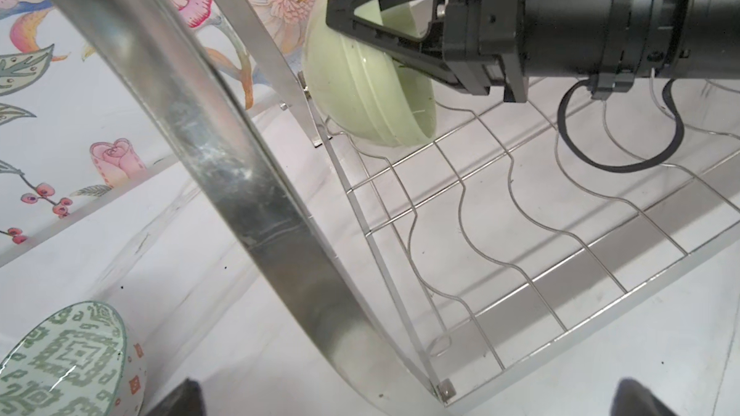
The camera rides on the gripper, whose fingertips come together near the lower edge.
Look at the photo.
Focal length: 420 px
The side offset from the fingertips to the patterned bowl at (x=60, y=399) works out to 26 cm to the left.
The remaining forward travel before the fingers are even with the patterned bowl at (x=60, y=399) is 15 cm.
Counting only the direction the gripper points, the pale green bowl at (x=376, y=96) is ahead of the jaw tips by 17 cm.
